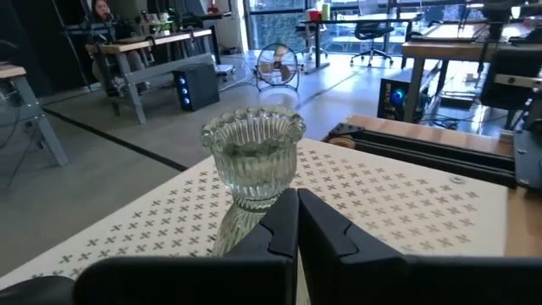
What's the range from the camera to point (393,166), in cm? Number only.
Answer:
23.2
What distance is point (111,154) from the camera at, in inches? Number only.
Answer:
96.3
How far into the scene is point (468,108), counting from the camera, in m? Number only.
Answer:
2.214
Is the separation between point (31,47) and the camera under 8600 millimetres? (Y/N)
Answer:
Y
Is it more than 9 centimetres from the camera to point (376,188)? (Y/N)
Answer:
Y
